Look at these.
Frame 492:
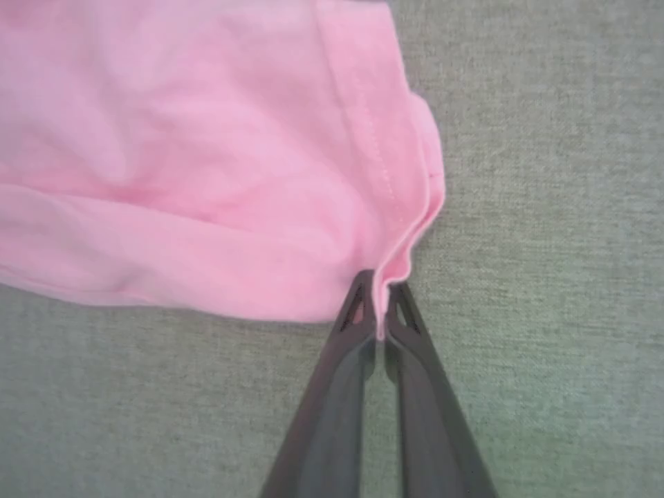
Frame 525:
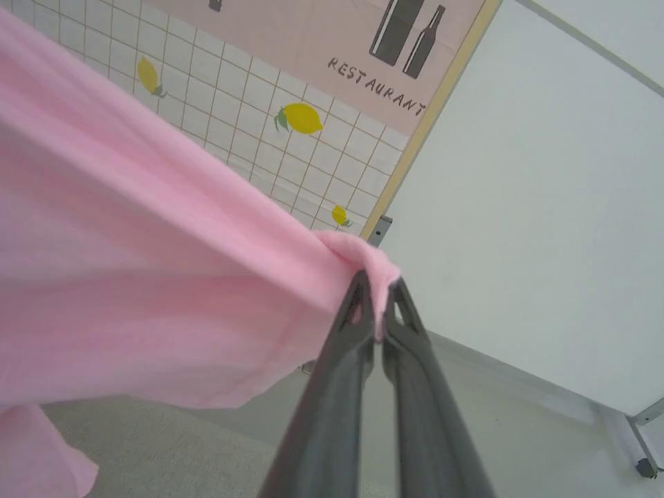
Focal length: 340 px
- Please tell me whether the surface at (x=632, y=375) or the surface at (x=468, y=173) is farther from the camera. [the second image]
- the surface at (x=632, y=375)
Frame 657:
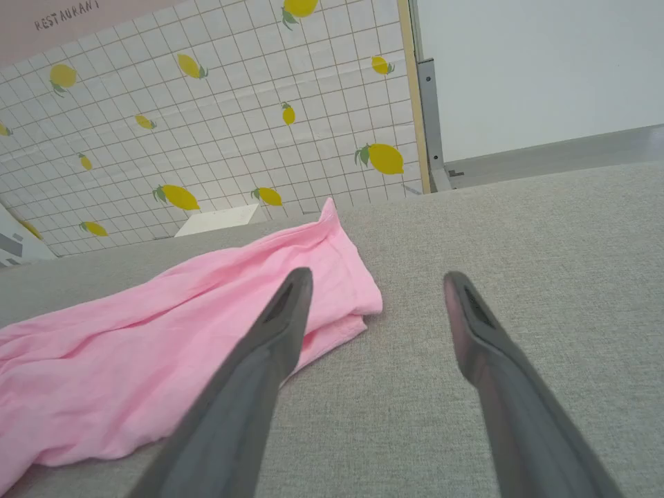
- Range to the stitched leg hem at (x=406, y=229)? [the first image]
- 3.9 inches
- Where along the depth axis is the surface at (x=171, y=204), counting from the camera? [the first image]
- 4.7 inches
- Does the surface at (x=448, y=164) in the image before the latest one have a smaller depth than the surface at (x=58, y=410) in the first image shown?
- no
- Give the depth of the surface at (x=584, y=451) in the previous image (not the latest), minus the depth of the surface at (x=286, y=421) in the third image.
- 31.8 inches
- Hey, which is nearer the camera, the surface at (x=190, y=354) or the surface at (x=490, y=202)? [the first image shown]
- the surface at (x=490, y=202)
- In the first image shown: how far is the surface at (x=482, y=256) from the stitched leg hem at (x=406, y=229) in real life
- 0.9 inches
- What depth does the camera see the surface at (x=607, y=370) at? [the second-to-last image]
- 37.3 inches
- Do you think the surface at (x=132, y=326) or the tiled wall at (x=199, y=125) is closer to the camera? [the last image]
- the surface at (x=132, y=326)
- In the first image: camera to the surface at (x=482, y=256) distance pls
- 3.7 inches
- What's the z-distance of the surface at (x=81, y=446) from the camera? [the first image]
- 5.0 inches
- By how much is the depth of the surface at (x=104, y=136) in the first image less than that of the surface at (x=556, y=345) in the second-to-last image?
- 31.9 inches
